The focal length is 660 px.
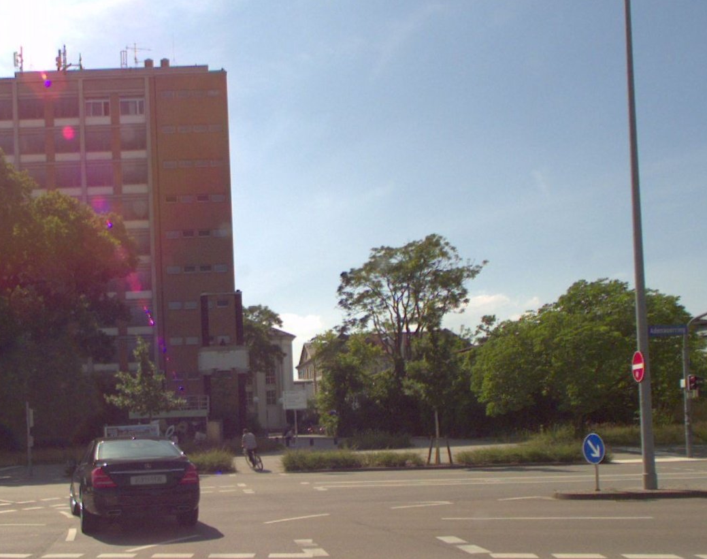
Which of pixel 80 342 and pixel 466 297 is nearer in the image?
pixel 80 342

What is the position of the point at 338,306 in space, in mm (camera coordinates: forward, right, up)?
(58212, -1501, -2212)

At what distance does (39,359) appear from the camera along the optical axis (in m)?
37.4

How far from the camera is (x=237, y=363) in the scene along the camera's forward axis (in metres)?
45.0

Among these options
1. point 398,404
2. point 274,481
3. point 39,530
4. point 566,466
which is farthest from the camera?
point 398,404

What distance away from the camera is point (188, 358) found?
65.2m

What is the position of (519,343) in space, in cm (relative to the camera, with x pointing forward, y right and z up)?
(3601, 791, -332)

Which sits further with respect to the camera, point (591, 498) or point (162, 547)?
point (591, 498)

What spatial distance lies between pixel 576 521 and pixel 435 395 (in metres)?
17.6

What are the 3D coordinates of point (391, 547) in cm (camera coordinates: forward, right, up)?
(778, 47, -312)

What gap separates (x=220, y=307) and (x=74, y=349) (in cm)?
2842

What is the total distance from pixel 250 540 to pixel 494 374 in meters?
29.0

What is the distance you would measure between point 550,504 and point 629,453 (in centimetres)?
1976

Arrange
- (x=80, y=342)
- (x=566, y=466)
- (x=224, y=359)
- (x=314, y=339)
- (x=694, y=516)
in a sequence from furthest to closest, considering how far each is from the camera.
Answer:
(x=314, y=339) > (x=224, y=359) > (x=80, y=342) > (x=566, y=466) > (x=694, y=516)

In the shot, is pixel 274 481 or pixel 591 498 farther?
pixel 274 481

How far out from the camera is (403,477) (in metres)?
22.0

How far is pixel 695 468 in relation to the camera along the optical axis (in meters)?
23.0

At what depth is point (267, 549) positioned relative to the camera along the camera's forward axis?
25.3 feet

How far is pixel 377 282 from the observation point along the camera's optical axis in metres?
60.6

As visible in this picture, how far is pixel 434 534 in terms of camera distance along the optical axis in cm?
876

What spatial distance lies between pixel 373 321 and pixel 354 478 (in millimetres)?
40347

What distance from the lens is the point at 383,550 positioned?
7501 mm

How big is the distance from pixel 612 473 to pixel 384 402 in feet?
128
